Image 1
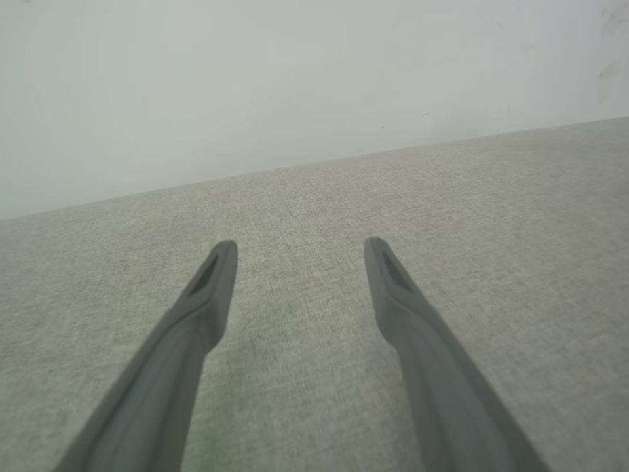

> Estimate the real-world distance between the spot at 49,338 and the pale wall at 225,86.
356 millimeters.
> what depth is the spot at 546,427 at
91 millimeters.
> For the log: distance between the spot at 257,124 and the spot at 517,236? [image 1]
361 millimeters.
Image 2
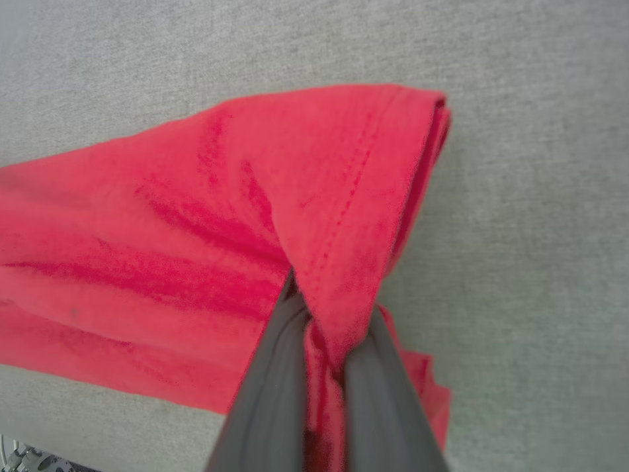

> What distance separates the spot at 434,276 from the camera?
127 millimeters.
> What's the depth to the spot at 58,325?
197 millimeters.
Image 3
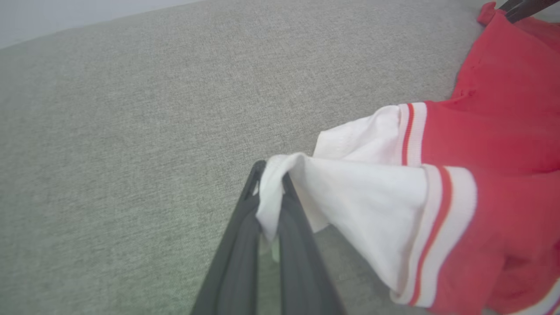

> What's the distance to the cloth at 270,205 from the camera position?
75 millimeters.
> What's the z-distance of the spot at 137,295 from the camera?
103 millimeters.
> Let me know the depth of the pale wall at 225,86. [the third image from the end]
400 millimeters.
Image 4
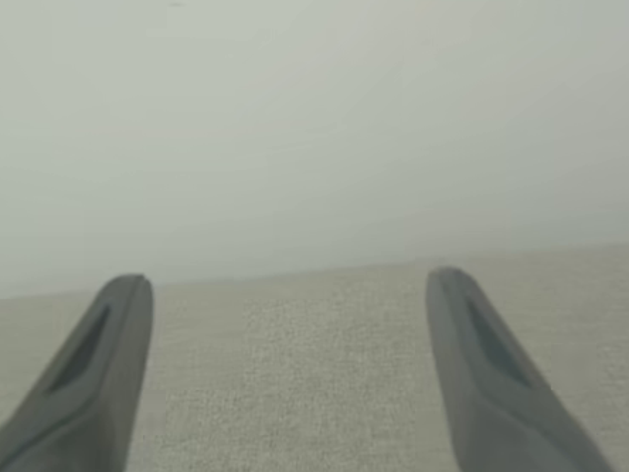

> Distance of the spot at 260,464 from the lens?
295 millimeters.
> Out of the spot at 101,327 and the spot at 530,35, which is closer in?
The spot at 101,327.
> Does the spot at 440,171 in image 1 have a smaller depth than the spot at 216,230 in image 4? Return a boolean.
True
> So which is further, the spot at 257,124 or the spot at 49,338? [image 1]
The spot at 257,124.
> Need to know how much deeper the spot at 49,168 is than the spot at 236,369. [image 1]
284 millimeters.
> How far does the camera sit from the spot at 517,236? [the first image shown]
167 millimeters.
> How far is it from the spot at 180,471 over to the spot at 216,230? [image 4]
376 millimeters.
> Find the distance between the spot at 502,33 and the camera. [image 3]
202 millimeters.
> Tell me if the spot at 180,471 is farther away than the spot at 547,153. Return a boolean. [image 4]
False
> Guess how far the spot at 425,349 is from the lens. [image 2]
129 millimeters.
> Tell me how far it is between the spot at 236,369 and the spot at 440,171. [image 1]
209 millimeters.
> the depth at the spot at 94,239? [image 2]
180 millimeters.
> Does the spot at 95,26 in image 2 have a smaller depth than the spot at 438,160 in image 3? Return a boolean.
False
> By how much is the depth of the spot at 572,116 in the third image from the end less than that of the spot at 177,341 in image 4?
288 millimeters.
